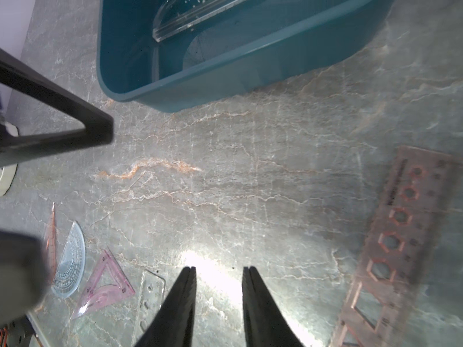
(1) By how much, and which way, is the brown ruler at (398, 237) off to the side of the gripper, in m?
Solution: Best guess: 0.118 m right.
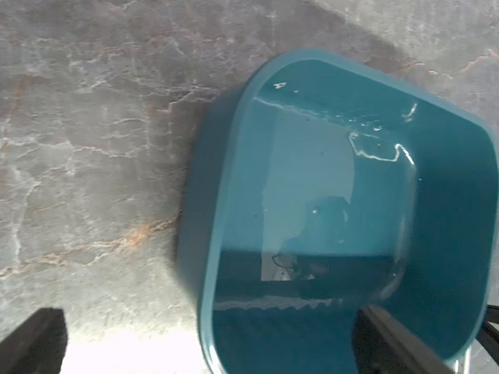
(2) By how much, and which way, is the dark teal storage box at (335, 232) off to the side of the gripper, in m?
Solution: Best guess: 0.108 m right.
